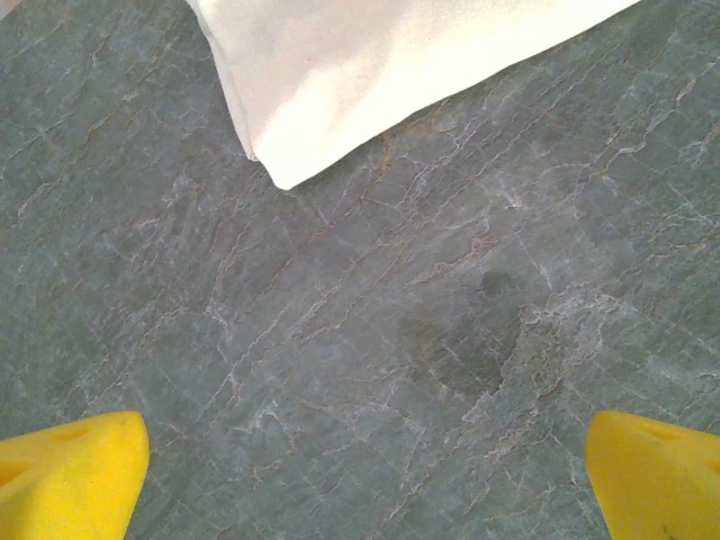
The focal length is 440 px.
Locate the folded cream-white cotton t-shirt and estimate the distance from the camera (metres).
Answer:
(371, 68), 0.218 metres

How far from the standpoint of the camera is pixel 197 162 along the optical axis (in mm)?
285

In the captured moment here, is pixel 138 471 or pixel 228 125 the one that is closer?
pixel 138 471

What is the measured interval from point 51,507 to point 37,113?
1.188ft

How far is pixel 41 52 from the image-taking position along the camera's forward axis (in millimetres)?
332

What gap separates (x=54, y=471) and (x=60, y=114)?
34.3 centimetres

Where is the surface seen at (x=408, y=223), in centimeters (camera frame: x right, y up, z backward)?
(2.5, 2.4, -24.4)

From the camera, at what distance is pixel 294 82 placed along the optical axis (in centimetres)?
22.6

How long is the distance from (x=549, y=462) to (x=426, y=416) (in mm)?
64

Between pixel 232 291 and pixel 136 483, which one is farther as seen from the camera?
pixel 232 291

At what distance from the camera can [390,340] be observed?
243 millimetres

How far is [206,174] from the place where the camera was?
28.3cm

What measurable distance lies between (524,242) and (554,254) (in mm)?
15

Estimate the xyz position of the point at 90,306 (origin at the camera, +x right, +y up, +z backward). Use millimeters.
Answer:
(-190, -28, -302)

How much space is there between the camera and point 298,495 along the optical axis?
0.25 meters

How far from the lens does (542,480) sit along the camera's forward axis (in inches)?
8.53

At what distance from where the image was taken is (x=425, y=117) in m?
0.24

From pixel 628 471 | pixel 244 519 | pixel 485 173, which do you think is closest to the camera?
pixel 628 471
